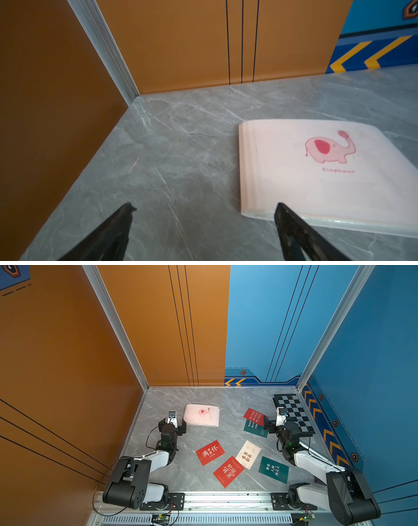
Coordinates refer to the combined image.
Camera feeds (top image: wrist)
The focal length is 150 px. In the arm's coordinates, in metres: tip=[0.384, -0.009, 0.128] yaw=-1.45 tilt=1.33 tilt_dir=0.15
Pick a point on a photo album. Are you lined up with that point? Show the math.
Photo album: at (317, 176)
Going straight down, the gripper lands at: (218, 253)
Error right in the picture ≈ 0.135 m
Error up in the picture ≈ 0.065 m
Picture right, in the arm's axes = (cos(yaw), sin(yaw)) = (cos(-1.45), sin(-1.45)) = (0.121, -0.993)
Picture up, in the arm's axes = (-sin(yaw), cos(yaw)) = (0.993, 0.121)
Move = error right × picture right + error up × picture up = 0.135 × (0.121, -0.993) + 0.065 × (0.993, 0.121) = (0.081, -0.126) m
Goal = tip + move = (0.384, -0.009) + (0.081, -0.126) = (0.465, -0.135) m
Length of the move = √(0.081² + (-0.126)²) = 0.150 m
Lined up (within 0.02 m)? 0.150 ≥ 0.02, so no
